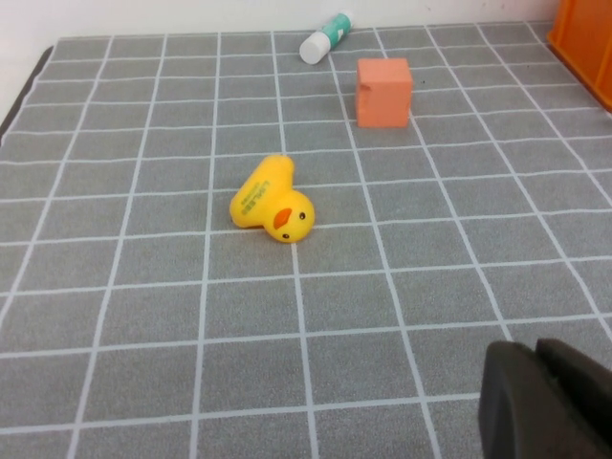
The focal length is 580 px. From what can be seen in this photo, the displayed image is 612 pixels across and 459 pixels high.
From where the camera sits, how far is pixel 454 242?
1.091ft

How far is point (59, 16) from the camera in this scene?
539 millimetres

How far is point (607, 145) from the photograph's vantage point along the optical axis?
0.408 meters

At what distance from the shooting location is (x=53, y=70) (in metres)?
0.499

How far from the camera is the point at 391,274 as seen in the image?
313 millimetres

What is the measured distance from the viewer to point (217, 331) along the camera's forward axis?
0.931ft

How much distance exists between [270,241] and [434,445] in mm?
145

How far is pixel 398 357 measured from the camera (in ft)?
0.893

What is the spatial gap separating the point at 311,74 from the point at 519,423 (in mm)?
445

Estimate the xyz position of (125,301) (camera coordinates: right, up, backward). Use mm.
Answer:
(-91, -33, -299)

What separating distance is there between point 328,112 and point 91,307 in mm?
237

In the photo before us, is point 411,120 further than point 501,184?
Yes

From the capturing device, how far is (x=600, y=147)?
0.406m

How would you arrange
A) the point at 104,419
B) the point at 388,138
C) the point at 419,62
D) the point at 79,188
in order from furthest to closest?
the point at 419,62, the point at 388,138, the point at 79,188, the point at 104,419

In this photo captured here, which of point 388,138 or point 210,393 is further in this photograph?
point 388,138

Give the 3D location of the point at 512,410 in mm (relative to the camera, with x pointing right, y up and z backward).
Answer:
(32, -26, -88)

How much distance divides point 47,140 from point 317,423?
0.965 feet

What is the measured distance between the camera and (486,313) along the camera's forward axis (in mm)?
292

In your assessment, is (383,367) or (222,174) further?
(222,174)

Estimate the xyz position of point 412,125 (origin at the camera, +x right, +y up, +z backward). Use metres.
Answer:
(0.082, 0.084, -0.429)

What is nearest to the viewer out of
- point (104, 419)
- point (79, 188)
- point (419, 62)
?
point (104, 419)

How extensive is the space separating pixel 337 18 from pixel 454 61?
11.5 centimetres

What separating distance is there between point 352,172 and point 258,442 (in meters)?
0.200
